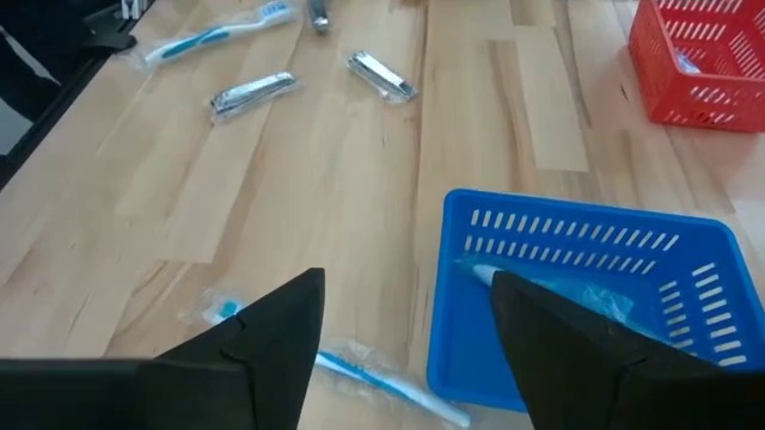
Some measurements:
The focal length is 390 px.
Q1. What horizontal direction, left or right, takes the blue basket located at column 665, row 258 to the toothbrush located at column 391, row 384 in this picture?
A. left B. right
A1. A.

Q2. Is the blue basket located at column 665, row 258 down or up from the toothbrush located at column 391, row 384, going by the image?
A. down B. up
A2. B.

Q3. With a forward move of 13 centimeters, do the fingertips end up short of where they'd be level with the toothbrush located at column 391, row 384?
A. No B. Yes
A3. A.

